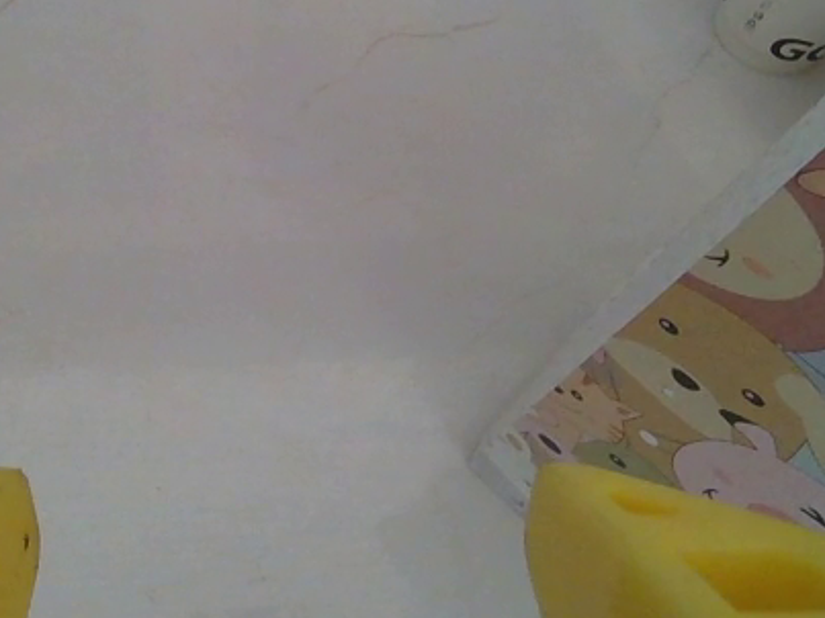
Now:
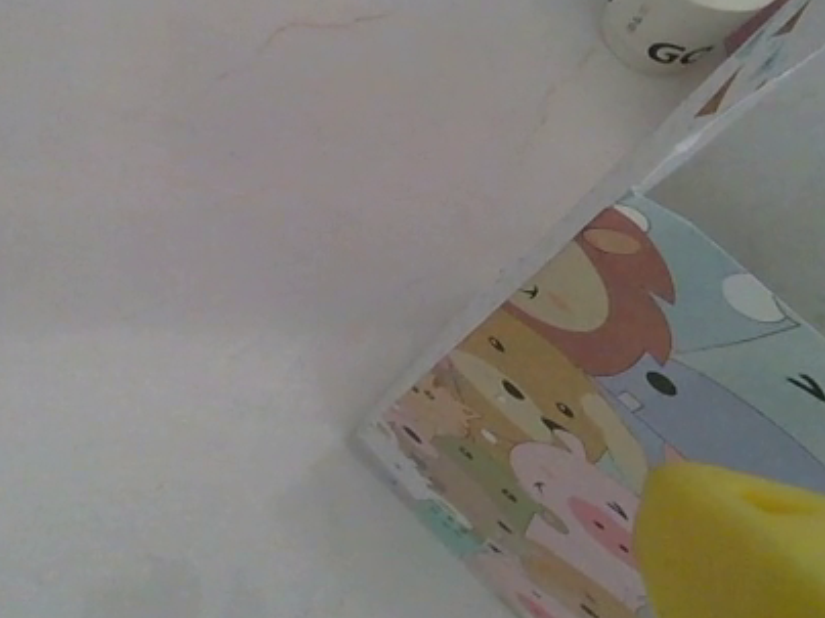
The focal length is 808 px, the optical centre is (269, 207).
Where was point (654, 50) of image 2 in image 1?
[777, 47]
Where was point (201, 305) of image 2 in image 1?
[309, 318]
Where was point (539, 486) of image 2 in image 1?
[710, 492]
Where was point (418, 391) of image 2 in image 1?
[562, 392]
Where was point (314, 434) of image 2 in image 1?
[431, 452]
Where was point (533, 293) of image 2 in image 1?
[722, 259]
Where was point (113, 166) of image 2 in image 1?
[215, 179]
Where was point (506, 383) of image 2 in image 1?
[677, 372]
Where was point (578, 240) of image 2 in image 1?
[789, 187]
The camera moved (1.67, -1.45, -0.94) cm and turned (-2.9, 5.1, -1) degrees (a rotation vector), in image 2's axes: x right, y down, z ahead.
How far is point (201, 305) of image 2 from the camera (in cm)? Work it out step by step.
Match in image 1: (309, 318)
Lens distortion: small
Without the rotation = (309, 318) rotated by (2.9, -5.1, 1) degrees = (235, 277)
Disparity in x = 235 − 201 = 34 px
Pixels from centre = 235 − 269 = -34 px
Depth = (focal length × move right − pixels from centre × move ahead) / disparity = (808 × 1.67 − (-34) × (-0.94)) / 34 = (1349.36 − 31.96) / 34 = 1317.4 / 34 = 38.7 cm
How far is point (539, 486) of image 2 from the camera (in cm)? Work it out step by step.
Match in image 1: (710, 492)
Lens distortion: small
Without the rotation = (710, 492) rotated by (2.9, -5.1, 1) degrees = (610, 442)
Disparity in x = 610 − 539 = 71 px
Pixels from centre = 610 − 269 = 341 px
Depth = (focal length × move right − pixels from centre × move ahead) / disparity = (808 × 1.67 − 341 × (-0.94)) / 71 = (1349.36 − (-320.54)) / 71 = 1669.9 / 71 = 23.5 cm
